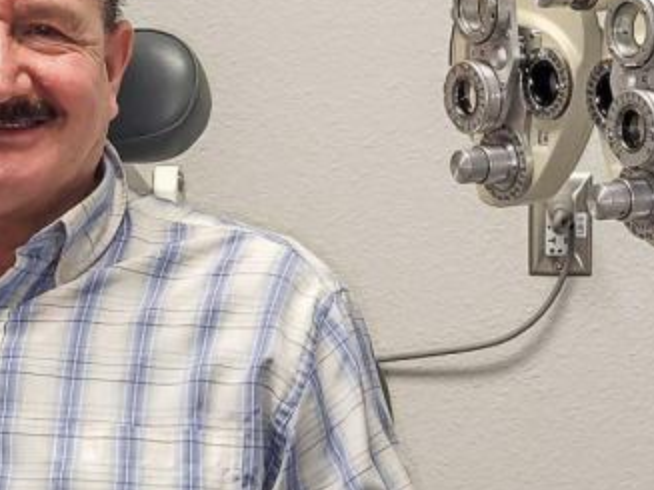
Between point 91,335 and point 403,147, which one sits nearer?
point 91,335

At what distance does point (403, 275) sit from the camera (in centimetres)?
186

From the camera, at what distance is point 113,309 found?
4.34 feet

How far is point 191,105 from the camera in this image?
136 centimetres

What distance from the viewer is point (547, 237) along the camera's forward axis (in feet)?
5.93

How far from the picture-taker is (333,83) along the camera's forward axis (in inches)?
71.8

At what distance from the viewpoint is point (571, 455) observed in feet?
6.15

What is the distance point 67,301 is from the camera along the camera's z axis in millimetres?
1327

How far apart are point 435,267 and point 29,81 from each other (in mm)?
699

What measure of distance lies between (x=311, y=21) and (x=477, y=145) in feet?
2.36

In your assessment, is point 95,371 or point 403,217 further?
point 403,217

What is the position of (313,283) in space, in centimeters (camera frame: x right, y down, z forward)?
(-1, 3, 133)

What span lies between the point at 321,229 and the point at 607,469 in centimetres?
44

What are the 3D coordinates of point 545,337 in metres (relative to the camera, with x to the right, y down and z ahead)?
(0.25, 0.11, 1.84)

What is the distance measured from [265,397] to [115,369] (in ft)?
0.40

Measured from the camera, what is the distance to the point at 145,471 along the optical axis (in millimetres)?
1276

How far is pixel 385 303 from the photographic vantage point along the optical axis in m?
1.87

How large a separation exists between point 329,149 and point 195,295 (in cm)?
55

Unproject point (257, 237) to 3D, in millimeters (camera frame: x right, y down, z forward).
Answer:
(-58, -7, 1362)

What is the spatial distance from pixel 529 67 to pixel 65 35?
40 centimetres
